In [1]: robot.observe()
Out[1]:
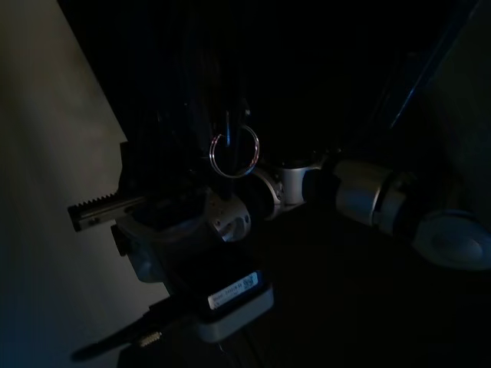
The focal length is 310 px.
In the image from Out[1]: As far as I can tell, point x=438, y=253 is 272 mm from the camera.
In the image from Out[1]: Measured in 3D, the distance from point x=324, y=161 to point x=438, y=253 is 149 mm.
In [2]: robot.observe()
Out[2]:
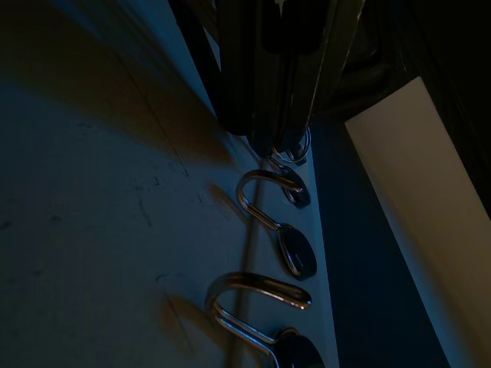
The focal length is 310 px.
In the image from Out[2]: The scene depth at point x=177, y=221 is 79 mm.
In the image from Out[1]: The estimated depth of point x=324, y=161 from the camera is 358 mm.
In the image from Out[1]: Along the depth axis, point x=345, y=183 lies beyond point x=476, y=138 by 115 mm.
